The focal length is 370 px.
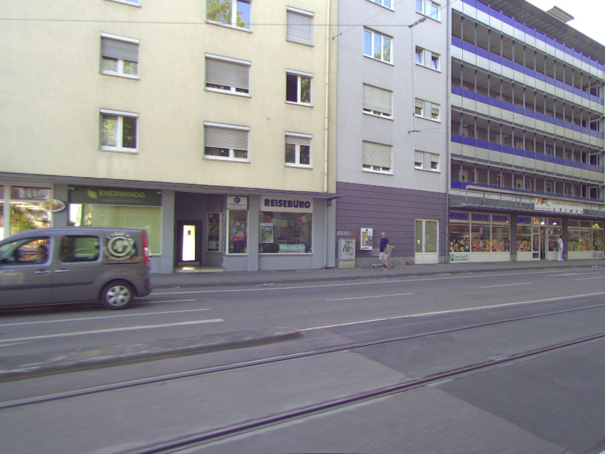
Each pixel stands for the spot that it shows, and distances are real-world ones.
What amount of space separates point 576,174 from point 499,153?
10.1 metres

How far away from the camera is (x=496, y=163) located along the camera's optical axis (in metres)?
22.9

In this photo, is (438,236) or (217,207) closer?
(217,207)

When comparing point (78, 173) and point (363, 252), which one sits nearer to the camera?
point (78, 173)

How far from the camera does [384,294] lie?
9.80m

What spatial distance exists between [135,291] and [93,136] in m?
8.23

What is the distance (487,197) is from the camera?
2269 cm

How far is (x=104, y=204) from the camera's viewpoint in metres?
15.0

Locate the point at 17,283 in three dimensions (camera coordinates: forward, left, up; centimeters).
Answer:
(776, 562, -108)

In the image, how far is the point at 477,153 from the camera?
891 inches

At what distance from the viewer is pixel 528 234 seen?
24886 mm

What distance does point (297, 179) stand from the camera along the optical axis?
16.8 meters

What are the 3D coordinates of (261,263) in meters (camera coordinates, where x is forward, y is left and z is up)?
(16.40, 1.77, -1.55)

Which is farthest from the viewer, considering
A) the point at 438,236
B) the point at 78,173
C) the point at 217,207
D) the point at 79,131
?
the point at 438,236

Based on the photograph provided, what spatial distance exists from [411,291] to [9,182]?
45.6 ft

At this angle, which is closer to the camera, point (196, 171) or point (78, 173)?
point (78, 173)

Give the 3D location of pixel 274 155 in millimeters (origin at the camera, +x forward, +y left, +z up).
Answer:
(16509, 1190, 3021)

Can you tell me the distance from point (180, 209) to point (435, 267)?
1231cm

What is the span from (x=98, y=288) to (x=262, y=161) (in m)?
9.34

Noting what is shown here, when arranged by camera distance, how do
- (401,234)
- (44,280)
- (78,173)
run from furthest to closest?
(401,234) > (78,173) > (44,280)

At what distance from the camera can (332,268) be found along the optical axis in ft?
52.9

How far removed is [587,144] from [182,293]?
34.3 meters

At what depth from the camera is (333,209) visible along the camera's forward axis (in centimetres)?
1749
